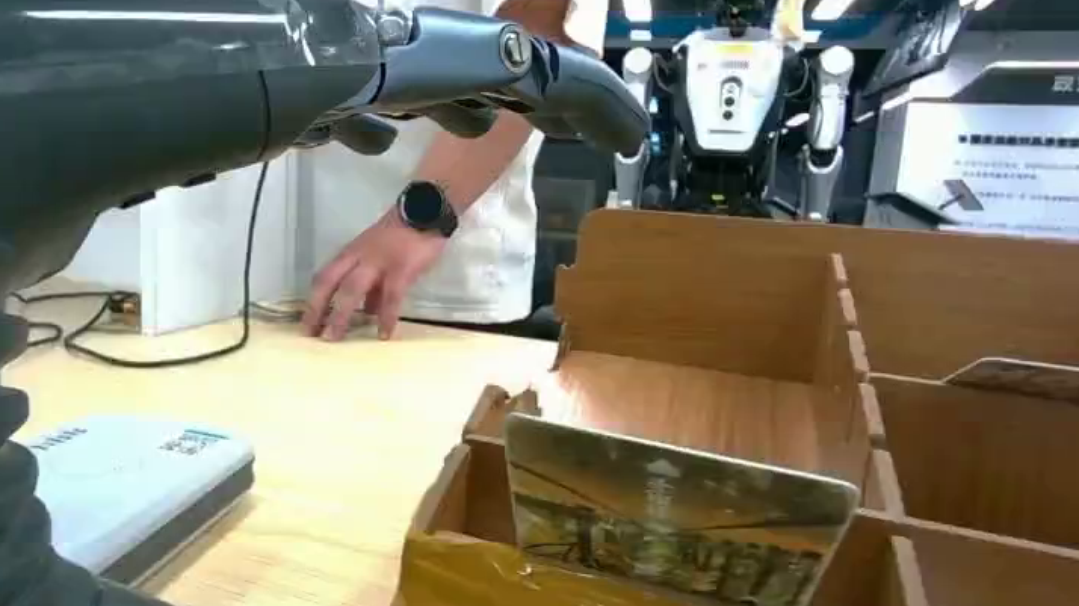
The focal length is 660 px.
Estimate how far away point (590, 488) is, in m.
0.12
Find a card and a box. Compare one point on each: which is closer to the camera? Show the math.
Card: pixel (704, 525), depth ≈ 10.9 cm
Box: pixel (762, 343), depth ≈ 25.5 cm
Comparison: 10.9 < 25.5
Answer: card
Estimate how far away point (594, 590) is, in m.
0.13
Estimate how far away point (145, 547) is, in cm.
21.9
